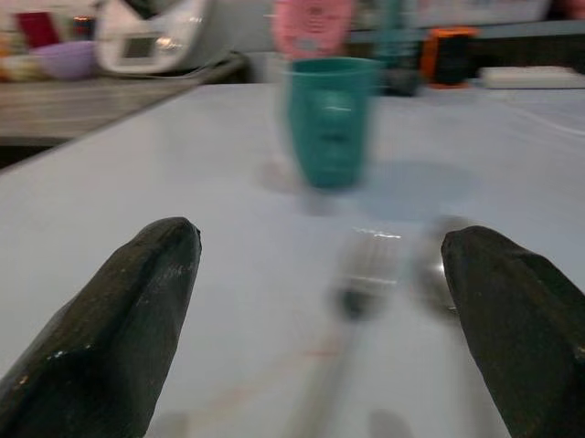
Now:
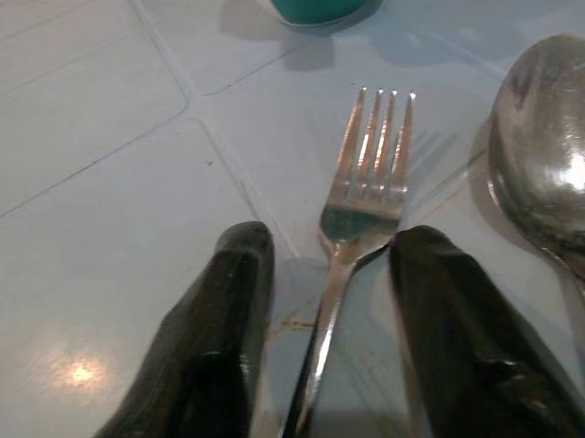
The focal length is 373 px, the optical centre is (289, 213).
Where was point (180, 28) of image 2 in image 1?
[236, 179]
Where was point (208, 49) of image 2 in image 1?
[256, 194]
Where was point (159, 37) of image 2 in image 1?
[222, 183]
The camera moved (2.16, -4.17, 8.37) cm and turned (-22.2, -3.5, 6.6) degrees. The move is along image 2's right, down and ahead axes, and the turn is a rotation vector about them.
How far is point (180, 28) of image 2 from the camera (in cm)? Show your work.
Match in image 1: (236, 179)
Lens distortion: small
With the camera's turn undone = (236, 179) rotated by (22.2, 3.5, -6.6) degrees = (242, 27)
Shift in x = 242 - 180 = 62 px
Pixels from centre = 242 - 289 = -47 px
Depth = (focal length · move right - pixels from centre · move ahead) / shift = (373 · 2.16 - (-47) · 8.37) / 62 = (805.68 - (-393.39)) / 62 = 1199.07 / 62 = 19.3 cm
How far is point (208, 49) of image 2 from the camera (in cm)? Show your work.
Match in image 1: (256, 194)
Lens distortion: small
With the camera's turn undone = (256, 194) rotated by (22.2, 3.5, -6.6) degrees = (266, 42)
Shift in x = 266 - 208 = 58 px
Pixels from centre = 266 - 289 = -23 px
Depth = (focal length · move right - pixels from centre · move ahead) / shift = (373 · 2.16 - (-23) · 8.37) / 58 = (805.68 - (-192.51)) / 58 = 998.19 / 58 = 17.2 cm
